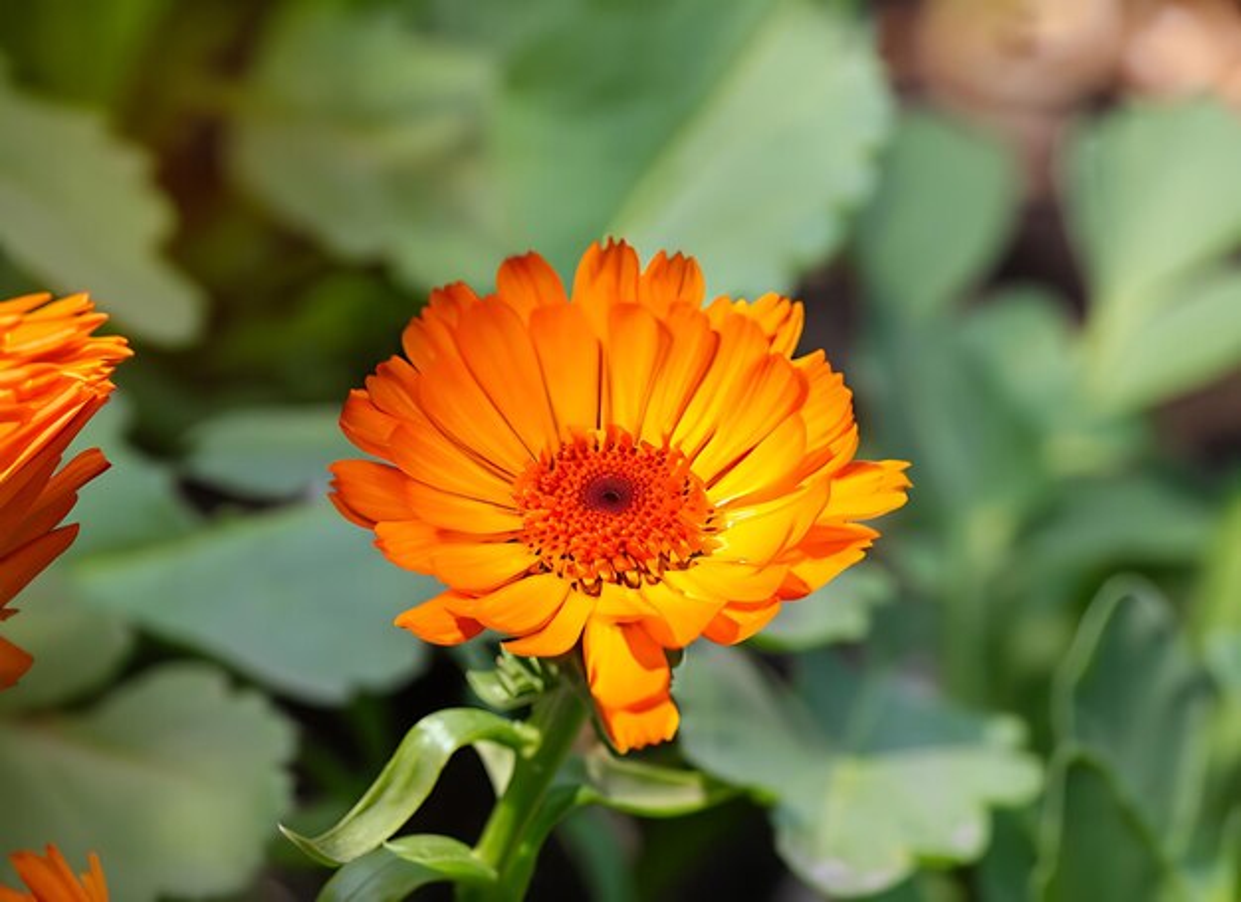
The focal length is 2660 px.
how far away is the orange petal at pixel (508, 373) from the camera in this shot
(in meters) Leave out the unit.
0.255
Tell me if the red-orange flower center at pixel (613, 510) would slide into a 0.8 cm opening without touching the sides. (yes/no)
No.
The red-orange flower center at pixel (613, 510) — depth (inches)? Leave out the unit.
10.1
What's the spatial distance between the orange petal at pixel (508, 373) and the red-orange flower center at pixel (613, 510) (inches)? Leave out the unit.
0.7
